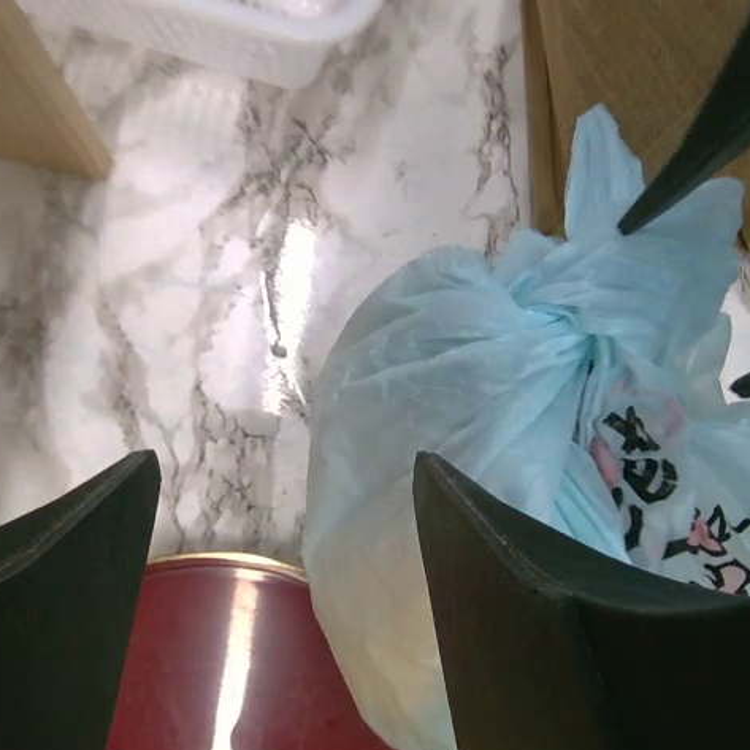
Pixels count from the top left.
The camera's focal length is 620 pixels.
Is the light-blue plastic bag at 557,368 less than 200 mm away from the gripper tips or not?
yes
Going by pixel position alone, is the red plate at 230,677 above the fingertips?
no
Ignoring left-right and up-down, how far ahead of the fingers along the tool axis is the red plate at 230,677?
1.5 cm
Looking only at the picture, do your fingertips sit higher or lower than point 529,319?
lower
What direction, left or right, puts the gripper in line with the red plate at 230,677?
left
